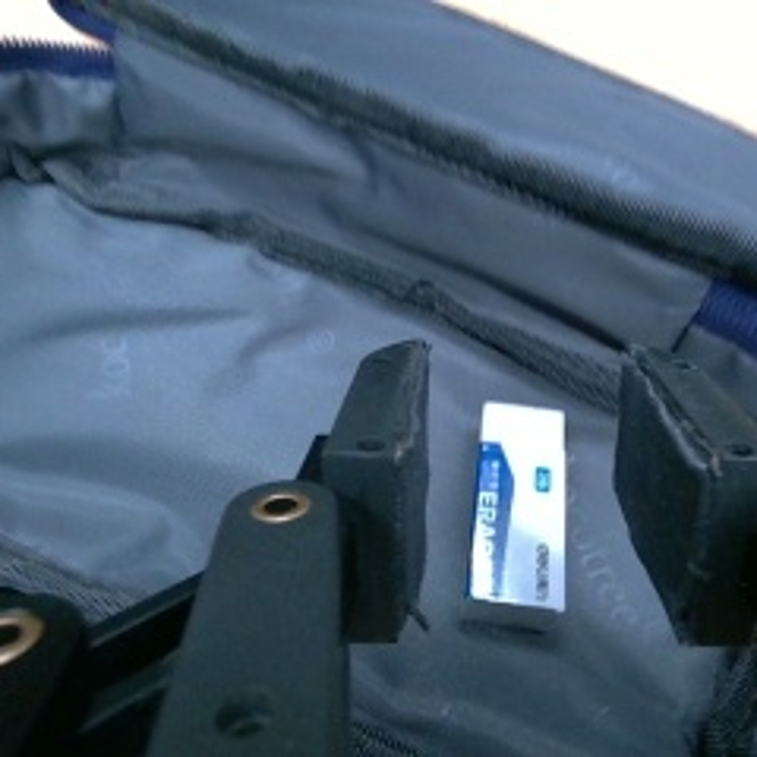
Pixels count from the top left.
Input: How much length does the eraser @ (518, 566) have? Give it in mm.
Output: Approximately 45 millimeters.
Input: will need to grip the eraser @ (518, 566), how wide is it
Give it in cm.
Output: It's about 1.7 centimeters across.
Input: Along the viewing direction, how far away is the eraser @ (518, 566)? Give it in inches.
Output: About 5.0 inches from the camera.
